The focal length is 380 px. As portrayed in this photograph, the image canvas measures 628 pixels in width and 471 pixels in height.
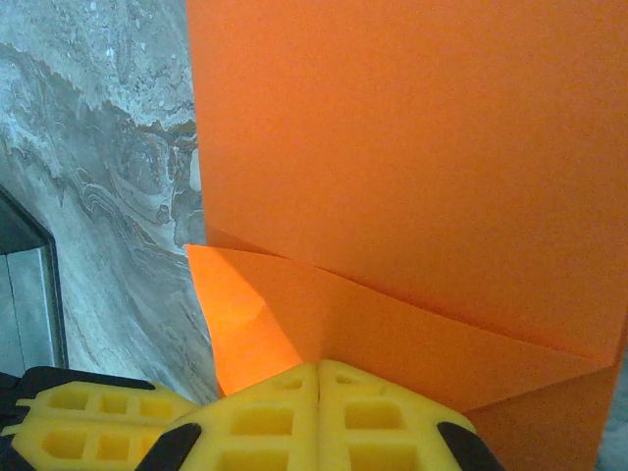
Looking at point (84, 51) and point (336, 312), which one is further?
point (84, 51)

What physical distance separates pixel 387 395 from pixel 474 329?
21 millimetres

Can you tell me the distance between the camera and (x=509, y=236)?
0.198 ft

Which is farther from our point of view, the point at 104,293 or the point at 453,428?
the point at 104,293

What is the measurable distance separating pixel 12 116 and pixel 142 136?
0.507ft

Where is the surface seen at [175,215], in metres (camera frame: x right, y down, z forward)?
(-0.046, -0.007, 0.126)

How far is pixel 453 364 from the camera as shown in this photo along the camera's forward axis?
7.0cm

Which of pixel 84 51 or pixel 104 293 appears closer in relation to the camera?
pixel 84 51

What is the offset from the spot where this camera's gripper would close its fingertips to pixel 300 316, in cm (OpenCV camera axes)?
(-0.5, -1.6, 0.2)

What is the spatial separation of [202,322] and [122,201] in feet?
0.199

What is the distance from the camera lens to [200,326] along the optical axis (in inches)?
5.11

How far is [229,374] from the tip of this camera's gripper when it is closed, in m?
0.041

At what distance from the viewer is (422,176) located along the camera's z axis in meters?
0.068

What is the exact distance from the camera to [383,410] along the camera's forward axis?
71 mm

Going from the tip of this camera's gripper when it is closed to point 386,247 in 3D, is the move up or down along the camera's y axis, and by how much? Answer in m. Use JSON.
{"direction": "up", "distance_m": 0.033}

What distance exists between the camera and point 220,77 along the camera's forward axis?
9.7cm

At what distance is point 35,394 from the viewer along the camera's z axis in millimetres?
111

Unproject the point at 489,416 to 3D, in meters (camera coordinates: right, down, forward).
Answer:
(0.031, 0.032, 0.068)

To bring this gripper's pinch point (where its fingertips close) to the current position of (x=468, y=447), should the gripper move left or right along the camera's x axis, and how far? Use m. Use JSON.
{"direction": "right", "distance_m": 0.021}

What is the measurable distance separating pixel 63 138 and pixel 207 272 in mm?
117

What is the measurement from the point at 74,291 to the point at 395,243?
20.7 cm

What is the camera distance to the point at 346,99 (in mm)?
74

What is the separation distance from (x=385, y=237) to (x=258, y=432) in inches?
1.74

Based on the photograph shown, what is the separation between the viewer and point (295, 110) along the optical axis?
0.083m

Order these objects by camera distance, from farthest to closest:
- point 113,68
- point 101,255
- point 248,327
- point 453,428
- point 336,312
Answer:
point 101,255, point 113,68, point 248,327, point 336,312, point 453,428

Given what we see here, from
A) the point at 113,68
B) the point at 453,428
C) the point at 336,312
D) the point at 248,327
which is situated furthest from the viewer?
the point at 113,68

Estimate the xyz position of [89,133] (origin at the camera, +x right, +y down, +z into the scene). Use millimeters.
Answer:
(-93, -42, 157)
